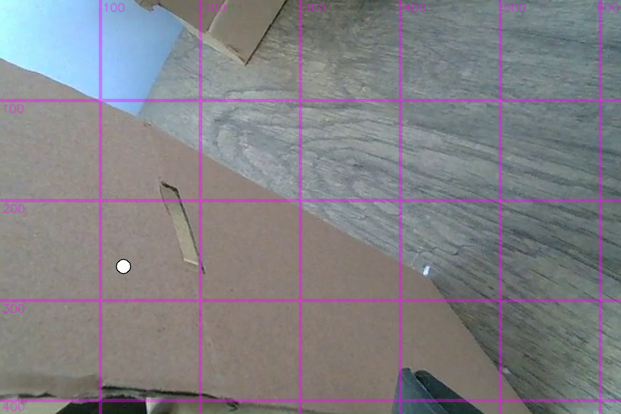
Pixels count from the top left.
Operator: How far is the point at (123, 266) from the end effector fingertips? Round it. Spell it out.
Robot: Four centimetres
